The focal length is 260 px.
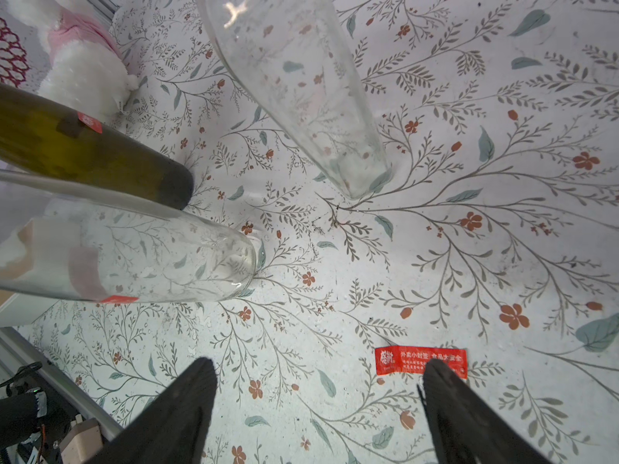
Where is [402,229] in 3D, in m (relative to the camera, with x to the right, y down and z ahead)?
(0.092, -0.002, 0.251)

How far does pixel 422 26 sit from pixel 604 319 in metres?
0.305

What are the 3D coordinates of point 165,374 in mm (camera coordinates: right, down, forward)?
(-188, 173, 350)

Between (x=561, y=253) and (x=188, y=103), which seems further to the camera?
(x=188, y=103)

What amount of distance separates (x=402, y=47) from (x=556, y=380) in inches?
12.71

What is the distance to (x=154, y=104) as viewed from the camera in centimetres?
48.9

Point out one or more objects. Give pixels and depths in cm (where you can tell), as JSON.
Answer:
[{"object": "small red label", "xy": [89, 123], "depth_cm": 28.2}, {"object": "loose red label", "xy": [420, 359]}]

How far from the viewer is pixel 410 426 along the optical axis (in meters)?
0.219

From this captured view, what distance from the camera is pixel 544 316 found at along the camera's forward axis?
19.4 cm

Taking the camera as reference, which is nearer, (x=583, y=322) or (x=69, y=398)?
(x=583, y=322)

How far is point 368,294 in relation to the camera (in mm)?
254

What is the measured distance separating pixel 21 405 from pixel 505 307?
2.108 ft

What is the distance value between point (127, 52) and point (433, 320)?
0.762 metres

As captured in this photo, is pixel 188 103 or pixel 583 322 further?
pixel 188 103

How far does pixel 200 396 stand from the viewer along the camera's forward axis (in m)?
0.088

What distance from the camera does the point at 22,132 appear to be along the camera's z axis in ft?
0.799

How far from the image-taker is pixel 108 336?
16.35 inches

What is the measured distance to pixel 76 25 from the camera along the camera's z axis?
17.80 inches
